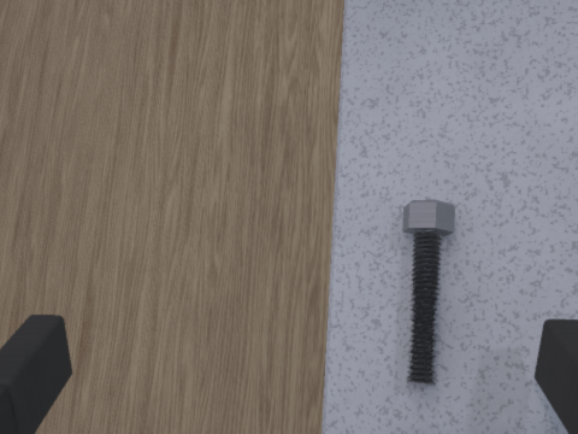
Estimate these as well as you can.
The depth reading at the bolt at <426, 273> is 0.15 m.
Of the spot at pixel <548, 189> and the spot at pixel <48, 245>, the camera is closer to the spot at pixel <548, 189>.
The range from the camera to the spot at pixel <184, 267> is 1.30 m.
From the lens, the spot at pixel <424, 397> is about 0.15 m away.
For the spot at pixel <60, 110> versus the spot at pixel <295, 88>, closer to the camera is the spot at pixel <295, 88>.
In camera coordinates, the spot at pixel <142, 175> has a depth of 1.42 m.
